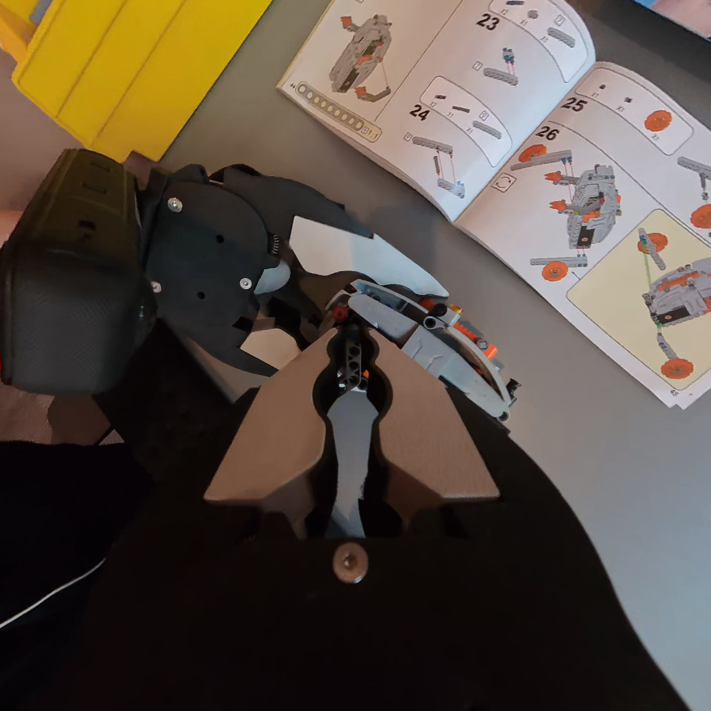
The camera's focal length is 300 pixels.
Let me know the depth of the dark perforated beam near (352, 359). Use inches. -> 5.6 inches
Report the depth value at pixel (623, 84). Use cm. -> 17.8 centimetres
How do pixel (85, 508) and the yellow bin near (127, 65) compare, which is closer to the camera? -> the yellow bin near (127, 65)
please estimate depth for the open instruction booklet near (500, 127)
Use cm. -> 18.9 centimetres
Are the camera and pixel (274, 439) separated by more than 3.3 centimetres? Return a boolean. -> true
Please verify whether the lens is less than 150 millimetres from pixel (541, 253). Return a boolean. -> false
